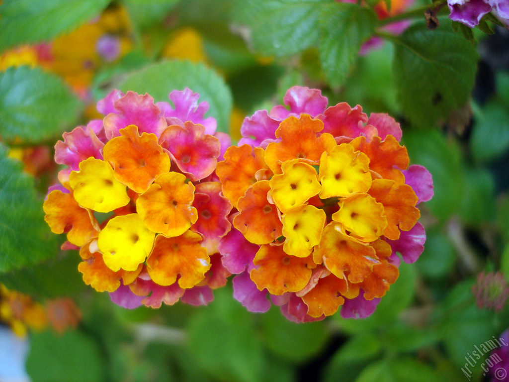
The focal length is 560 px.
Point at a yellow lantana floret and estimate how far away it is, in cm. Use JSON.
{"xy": [98, 186], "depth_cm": 6.3}
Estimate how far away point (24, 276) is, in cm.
8.6
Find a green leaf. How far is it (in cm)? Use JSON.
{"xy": [181, 80], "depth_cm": 8.7}
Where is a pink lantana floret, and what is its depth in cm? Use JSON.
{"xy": [134, 115], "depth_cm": 6.7}
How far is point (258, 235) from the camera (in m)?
0.062
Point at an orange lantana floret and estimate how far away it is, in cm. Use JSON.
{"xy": [298, 143], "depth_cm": 6.4}
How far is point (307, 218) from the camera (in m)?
0.061
